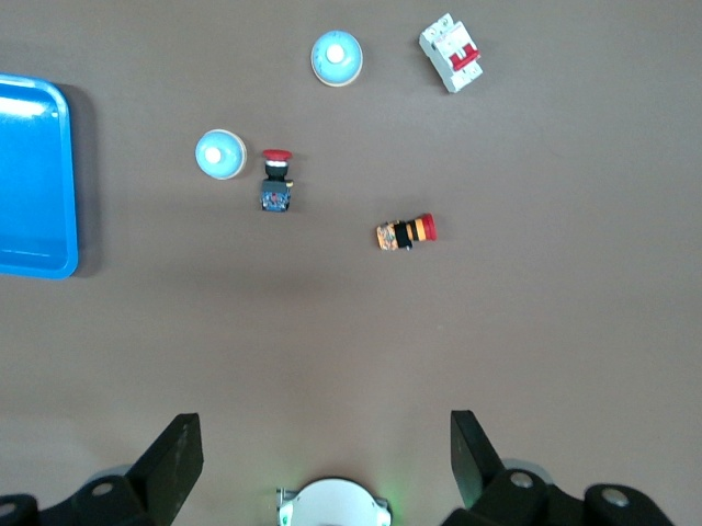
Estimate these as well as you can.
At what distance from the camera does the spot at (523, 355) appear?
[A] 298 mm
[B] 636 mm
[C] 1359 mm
B
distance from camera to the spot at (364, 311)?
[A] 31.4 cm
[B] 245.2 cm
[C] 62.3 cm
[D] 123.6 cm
C
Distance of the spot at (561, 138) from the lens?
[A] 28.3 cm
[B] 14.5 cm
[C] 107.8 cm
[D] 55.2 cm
D
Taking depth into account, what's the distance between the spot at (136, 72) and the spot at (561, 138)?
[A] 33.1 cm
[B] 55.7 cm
B
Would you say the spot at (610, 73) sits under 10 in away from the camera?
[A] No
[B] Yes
A
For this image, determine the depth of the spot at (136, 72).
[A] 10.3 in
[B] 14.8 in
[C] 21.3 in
C
